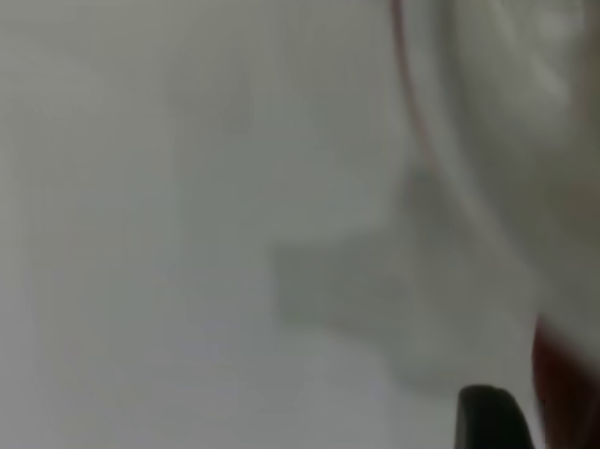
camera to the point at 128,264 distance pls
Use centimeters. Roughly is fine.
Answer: ~22 cm
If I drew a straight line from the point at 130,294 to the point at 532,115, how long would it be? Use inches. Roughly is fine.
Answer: ~5 in
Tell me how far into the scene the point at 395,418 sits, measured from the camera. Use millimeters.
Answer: ~224 mm
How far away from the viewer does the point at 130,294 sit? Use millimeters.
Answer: ~229 mm
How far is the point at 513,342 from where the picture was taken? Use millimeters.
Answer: ~206 mm
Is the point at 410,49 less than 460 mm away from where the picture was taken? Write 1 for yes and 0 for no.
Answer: 1
